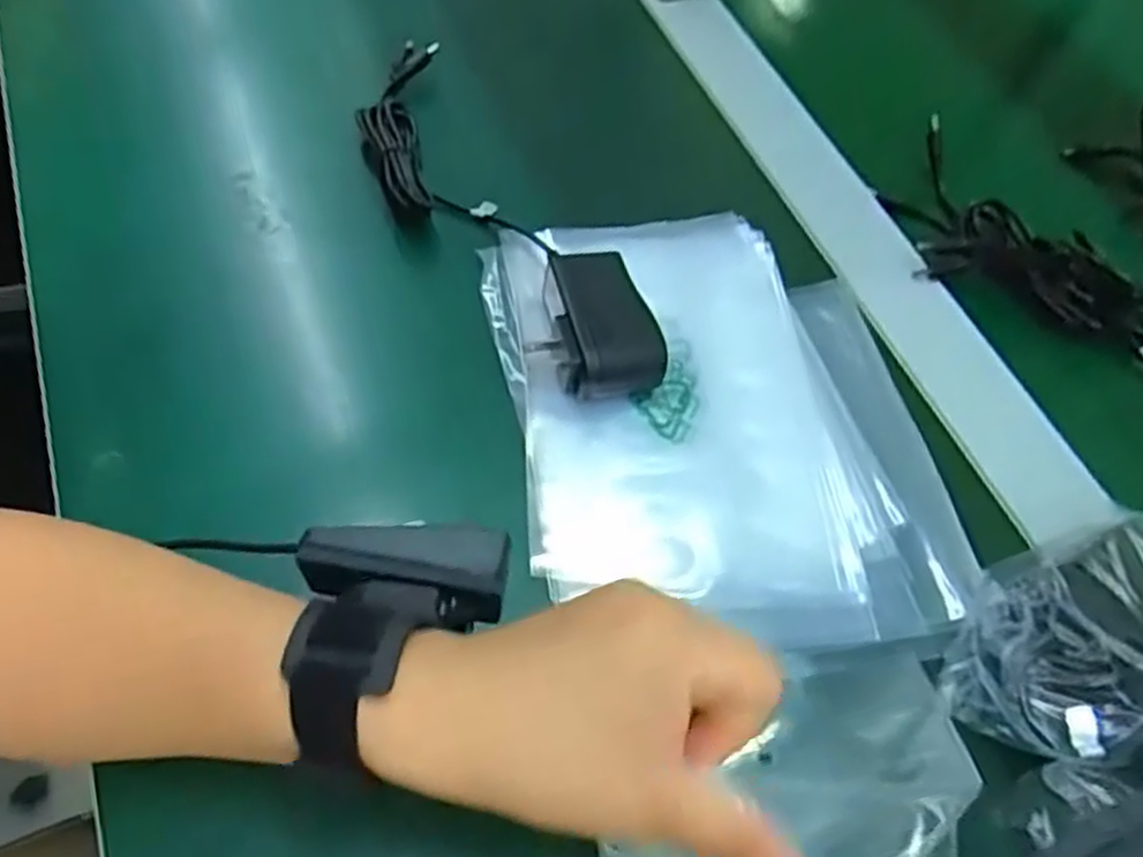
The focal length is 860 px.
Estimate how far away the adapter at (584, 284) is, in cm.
44.1
